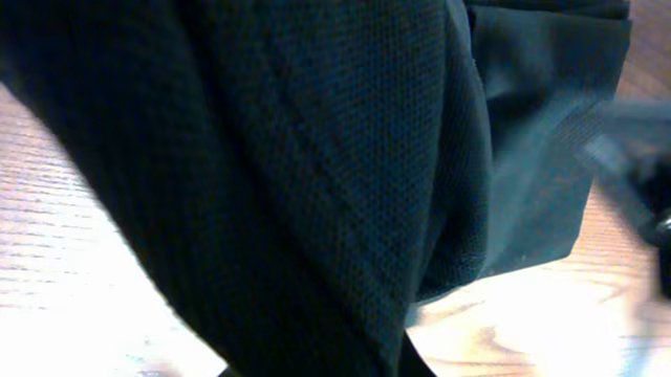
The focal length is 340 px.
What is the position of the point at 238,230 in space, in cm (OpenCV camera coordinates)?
(-1.8, 0.8, 6.3)

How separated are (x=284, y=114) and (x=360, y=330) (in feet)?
0.143

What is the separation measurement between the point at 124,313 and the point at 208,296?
0.566ft

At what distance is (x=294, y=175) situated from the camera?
2.53 inches

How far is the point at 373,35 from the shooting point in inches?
2.72

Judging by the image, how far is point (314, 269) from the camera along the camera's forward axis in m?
0.065

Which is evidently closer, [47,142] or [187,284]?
[187,284]

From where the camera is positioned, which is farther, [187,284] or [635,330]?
[635,330]

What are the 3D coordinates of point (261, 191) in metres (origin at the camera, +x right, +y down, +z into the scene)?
(-0.014, 0.000, 0.063)

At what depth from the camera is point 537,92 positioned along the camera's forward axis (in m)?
0.216

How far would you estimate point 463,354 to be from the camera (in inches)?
12.31

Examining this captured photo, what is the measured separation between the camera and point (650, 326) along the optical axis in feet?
1.392

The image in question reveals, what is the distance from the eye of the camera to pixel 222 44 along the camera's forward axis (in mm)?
58

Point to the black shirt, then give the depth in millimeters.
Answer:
(346,157), 68 millimeters

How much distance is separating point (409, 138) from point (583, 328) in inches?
16.81

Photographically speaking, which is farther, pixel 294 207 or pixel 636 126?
pixel 636 126

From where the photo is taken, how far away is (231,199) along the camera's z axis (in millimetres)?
63

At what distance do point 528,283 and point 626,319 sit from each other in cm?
19.5
